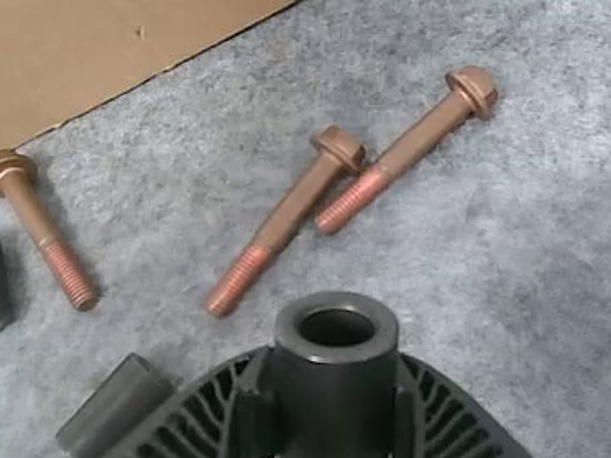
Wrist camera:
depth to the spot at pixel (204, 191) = 0.275 metres
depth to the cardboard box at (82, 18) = 0.269 metres
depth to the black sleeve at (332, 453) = 0.107 metres
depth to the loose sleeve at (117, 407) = 0.234 metres
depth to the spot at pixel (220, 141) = 0.282 metres
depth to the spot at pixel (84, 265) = 0.278 metres
